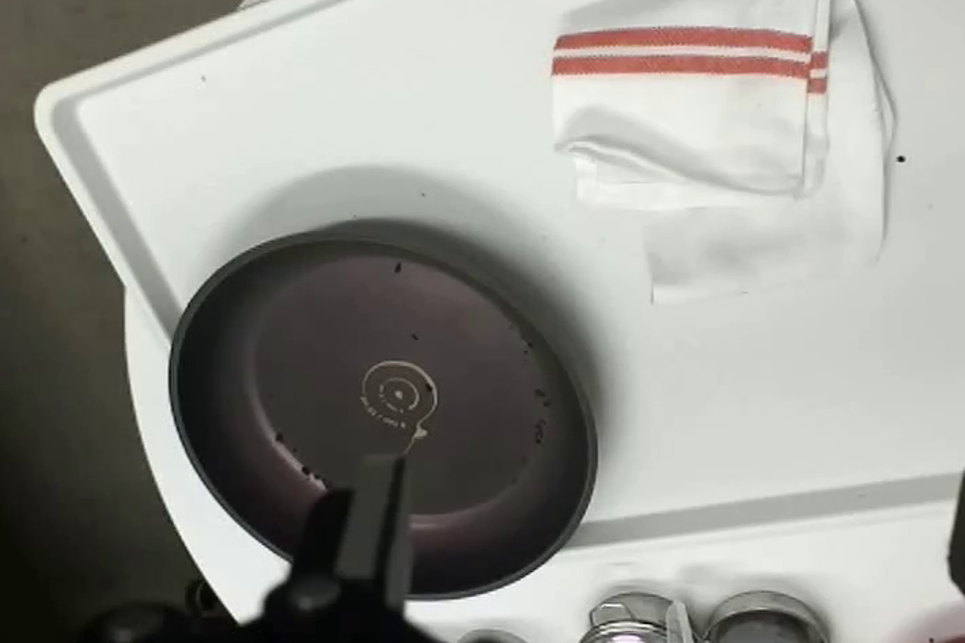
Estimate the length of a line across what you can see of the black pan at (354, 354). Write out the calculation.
Physical span ≈ 31.1 cm
Opposite edges: (175, 341), (594, 471)
Span in pixels = sqrt((594 - 175)^2 + (471 - 341)^2) = 439 px
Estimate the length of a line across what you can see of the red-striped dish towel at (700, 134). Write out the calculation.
Physical span ≈ 17.8 cm
Opposite edges: (574, 165), (884, 89)
Span in pixels = sqrt((884 - 574)^2 + (165 - 89)^2) = 319 px
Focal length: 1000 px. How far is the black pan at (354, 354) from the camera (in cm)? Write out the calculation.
Distance = focal length * physical span / span in pixels = 1000 * 31.1 / 439 = 70.8 cm
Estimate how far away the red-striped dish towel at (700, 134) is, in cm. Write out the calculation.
Distance = focal length * physical span / span in pixels = 1000 * 17.8 / 319 = 55.8 cm
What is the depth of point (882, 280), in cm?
62.4
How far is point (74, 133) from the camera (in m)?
0.682
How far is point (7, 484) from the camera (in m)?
1.971
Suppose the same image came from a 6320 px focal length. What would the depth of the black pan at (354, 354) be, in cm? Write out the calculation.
Distance = focal length * physical span / span in pixels = 6320 * 31.1 / 439 = 447.7 cm
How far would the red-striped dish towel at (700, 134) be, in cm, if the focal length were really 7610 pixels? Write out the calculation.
Distance = focal length * physical span / span in pixels = 7610 * 17.8 / 319 = 424.6 cm
